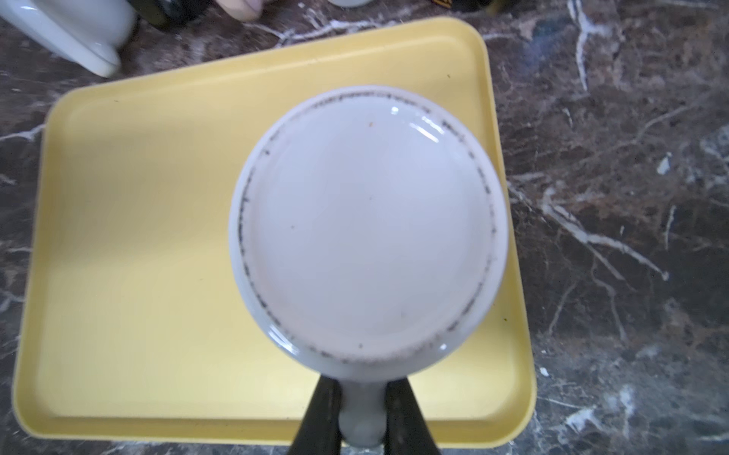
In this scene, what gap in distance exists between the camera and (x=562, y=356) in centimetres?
16.2

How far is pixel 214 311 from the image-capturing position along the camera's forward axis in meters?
0.196

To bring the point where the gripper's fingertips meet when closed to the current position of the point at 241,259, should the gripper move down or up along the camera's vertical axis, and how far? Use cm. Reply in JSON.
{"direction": "up", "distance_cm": 4.1}

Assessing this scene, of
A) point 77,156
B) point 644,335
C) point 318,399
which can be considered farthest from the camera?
point 77,156

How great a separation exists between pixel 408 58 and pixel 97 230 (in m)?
0.296

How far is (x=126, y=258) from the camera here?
21.3cm

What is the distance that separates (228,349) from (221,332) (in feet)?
0.043

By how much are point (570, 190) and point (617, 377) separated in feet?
0.367

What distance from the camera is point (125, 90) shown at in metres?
0.237

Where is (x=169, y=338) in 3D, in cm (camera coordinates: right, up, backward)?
(-15.2, -8.3, -19.8)

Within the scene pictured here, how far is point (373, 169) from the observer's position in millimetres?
72

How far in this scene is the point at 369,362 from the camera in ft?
0.213

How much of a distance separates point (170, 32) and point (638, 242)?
41.6cm

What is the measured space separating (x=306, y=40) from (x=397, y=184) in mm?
215

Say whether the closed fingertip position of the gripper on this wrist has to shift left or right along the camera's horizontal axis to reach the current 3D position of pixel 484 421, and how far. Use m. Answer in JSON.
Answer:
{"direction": "right", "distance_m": 0.076}

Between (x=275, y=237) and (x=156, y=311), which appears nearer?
(x=275, y=237)

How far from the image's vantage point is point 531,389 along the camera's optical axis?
14.8 centimetres

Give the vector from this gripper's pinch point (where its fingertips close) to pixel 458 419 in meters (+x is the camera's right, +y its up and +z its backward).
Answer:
(0.061, -0.065, -0.067)

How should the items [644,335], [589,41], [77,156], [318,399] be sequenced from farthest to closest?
[77,156], [589,41], [644,335], [318,399]

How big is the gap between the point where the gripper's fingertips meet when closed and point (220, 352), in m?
0.149

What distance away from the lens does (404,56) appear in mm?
200

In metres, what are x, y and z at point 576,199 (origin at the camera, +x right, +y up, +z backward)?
(0.144, 0.017, -0.173)

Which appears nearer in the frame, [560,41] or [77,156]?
[560,41]

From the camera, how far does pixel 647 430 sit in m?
0.150

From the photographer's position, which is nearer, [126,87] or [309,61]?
[309,61]

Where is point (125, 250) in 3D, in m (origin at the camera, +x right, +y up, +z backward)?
(-0.201, -0.020, -0.214)

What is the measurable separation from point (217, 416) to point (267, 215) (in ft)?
0.625
